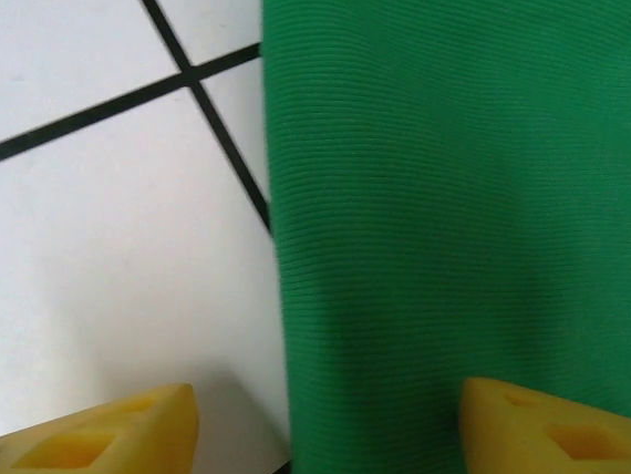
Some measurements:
<question>Please report the distance between the lens and the green hem seen at <462, 194>.</question>
<answer>0.112 m.</answer>
<question>Please report the distance between the lens and the point at <602, 171>.</question>
<answer>0.140 m.</answer>
<question>Need depth of the point at <209, 430> from the camera.</question>
<answer>0.105 m.</answer>
<question>Of the two, the point at <316, 187> and the point at <459, 157>, which one is farther back?</question>
<answer>The point at <459, 157>.</answer>
<question>Any idea how far the point at <316, 187> is from the green hem seen at <462, 194>?</question>
<answer>0.041 m.</answer>
